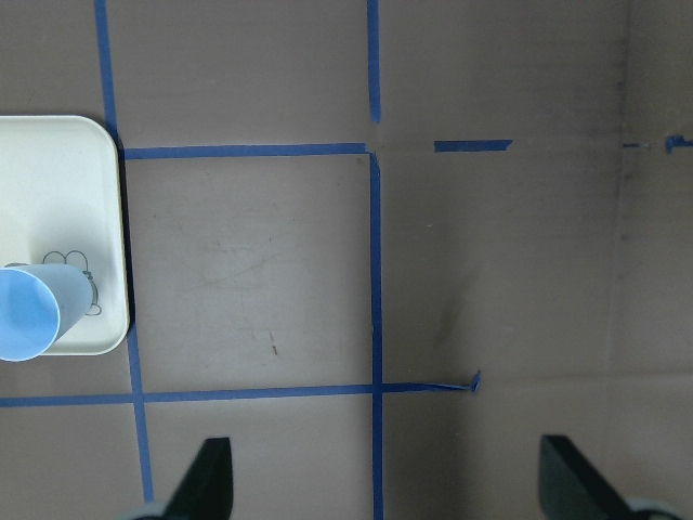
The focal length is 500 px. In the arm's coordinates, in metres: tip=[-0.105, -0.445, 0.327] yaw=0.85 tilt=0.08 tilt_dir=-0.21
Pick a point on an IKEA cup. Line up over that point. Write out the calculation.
IKEA cup: pixel (27, 316)
Spot straight below the gripper: (349, 262)
Gap right in the image ≈ -0.290 m
Gap up in the image ≈ -0.038 m
Image right, in the arm's axes = (cos(yaw), sin(yaw)) = (cos(0.85), sin(0.85)) = (0.660, 0.751)
Image up, in the arm's axes = (-sin(yaw), cos(yaw)) = (-0.751, 0.660)
Move = gap right × image right + gap up × image up = -0.290 × (0.660, 0.751) + (-0.038) × (-0.751, 0.660) = (-0.163, -0.243) m
Target = tip + move = (-0.105, -0.445) + (-0.163, -0.243) = (-0.268, -0.688) m
Distance to move = √((-0.163)² + (-0.243)²) = 0.293 m
Lined up before moving (within 0.02 m)? 0.293 ≥ 0.02, so no
